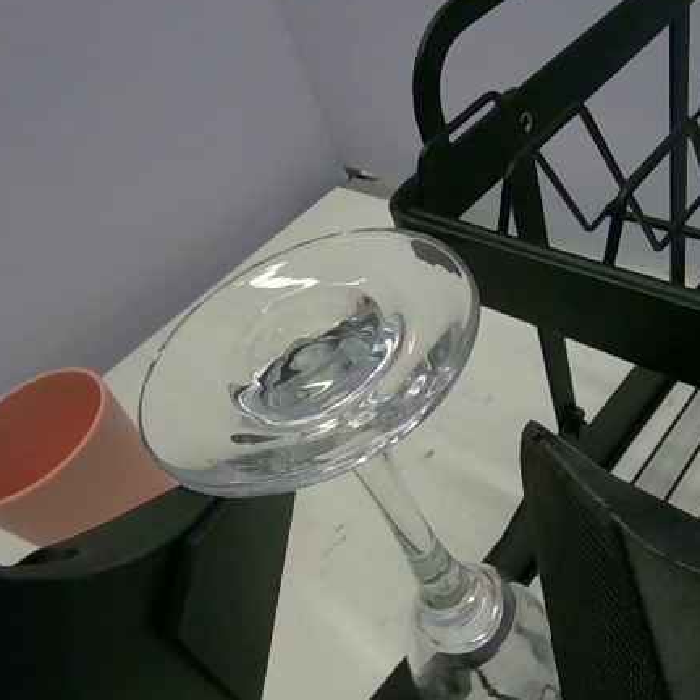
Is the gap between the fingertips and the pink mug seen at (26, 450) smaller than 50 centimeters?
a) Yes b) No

a

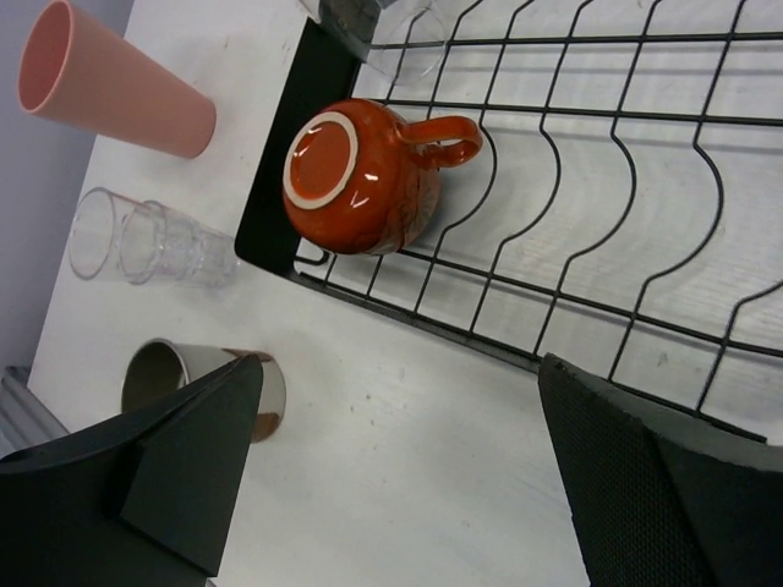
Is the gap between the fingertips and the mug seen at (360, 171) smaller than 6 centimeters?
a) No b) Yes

a

